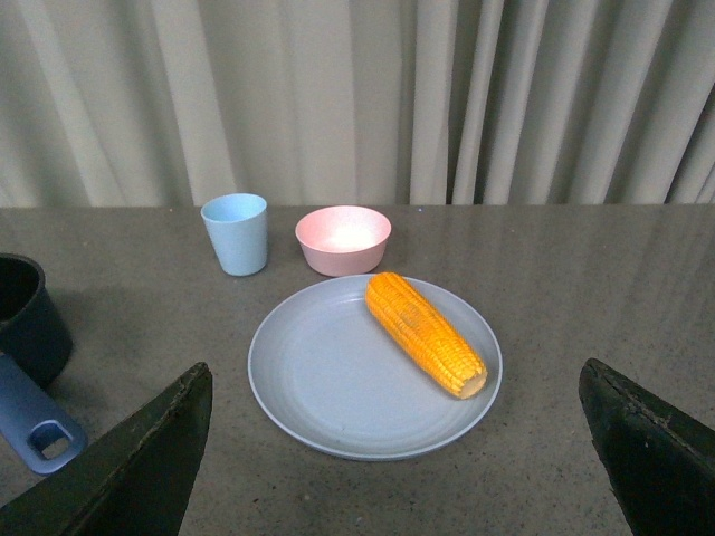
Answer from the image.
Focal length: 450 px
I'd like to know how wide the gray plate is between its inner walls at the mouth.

Approx. 20.9cm

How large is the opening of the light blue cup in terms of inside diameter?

Approx. 7.3cm

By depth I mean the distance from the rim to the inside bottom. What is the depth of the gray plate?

Approx. 2.5cm

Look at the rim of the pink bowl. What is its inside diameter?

Approx. 11.3cm

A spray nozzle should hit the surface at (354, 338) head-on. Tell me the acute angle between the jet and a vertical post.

Approx. 2°

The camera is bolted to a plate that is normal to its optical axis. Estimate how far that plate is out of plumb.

Approx. 32°

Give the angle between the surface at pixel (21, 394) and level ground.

Approx. 17°

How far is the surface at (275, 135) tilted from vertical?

Approx. 3°

